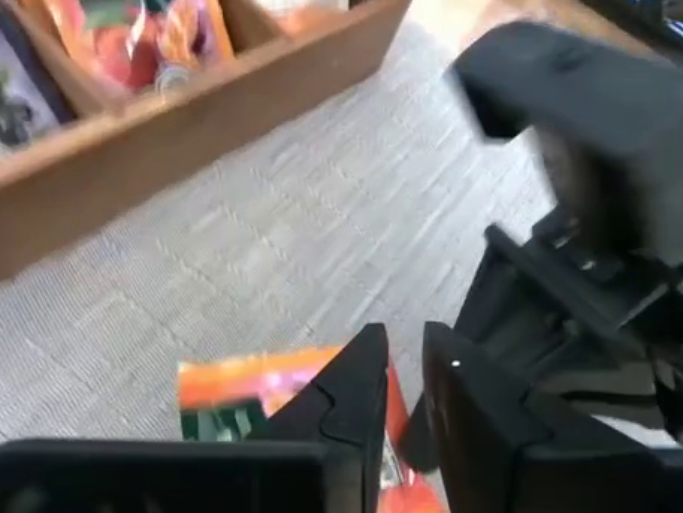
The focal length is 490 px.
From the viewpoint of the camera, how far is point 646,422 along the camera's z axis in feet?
0.485

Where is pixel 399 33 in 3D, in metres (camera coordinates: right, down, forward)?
(0.036, -0.139, 0.301)

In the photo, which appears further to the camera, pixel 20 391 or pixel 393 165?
pixel 393 165

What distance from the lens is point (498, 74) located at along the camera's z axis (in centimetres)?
9.9

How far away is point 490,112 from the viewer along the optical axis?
0.113 meters

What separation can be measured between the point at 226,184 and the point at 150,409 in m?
0.096

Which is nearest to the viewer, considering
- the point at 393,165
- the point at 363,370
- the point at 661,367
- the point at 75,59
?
the point at 363,370

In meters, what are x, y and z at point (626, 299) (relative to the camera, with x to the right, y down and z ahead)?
(0.071, 0.011, 0.120)

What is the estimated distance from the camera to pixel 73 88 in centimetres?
15.8

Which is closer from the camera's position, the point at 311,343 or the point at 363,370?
the point at 363,370

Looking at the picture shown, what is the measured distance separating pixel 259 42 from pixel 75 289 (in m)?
0.125

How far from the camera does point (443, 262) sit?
228mm

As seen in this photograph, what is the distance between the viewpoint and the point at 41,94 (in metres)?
0.160

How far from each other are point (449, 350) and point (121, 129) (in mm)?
122

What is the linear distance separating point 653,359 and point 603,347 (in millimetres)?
13

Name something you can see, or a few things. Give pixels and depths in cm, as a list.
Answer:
- wooden box (132,144): 15.9 cm

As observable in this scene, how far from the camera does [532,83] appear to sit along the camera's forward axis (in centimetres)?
9.4

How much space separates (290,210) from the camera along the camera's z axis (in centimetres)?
21.3
